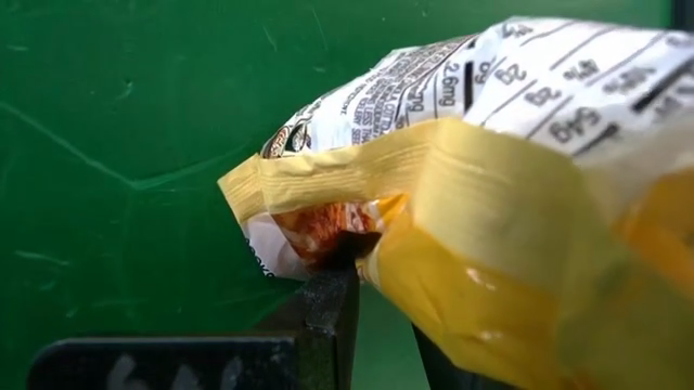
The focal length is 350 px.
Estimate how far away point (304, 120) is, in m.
0.08
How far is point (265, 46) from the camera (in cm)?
8.4
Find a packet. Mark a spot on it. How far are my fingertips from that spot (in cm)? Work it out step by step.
Where the fingertips would meet: pixel (382, 259), depth ≈ 11.0 cm
Packet: pixel (510, 217), depth ≈ 4.8 cm
Ahead = object depth - fingertip depth = 4.8 - 11.0 = -6.2 cm
Right of the fingertips ≈ 1.2 cm
Down from the fingertips ≈ -1.6 cm
Total distance = √(ahead² + right² + down²) = √((-6.2)² + 1.2² + (-1.6)²) = 6.5 cm
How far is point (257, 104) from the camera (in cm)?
8.4
